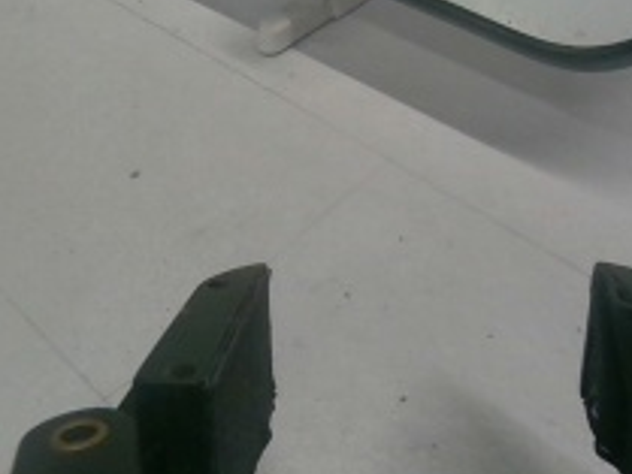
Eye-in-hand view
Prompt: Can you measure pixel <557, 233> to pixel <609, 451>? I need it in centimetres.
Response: around 7.7 cm

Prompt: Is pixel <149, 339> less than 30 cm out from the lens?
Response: yes

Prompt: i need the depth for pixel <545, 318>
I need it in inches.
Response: around 5.6 in

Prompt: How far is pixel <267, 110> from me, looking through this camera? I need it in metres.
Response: around 0.196 m

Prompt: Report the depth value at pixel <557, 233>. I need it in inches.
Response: around 6.1 in

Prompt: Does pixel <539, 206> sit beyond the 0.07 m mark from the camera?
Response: yes

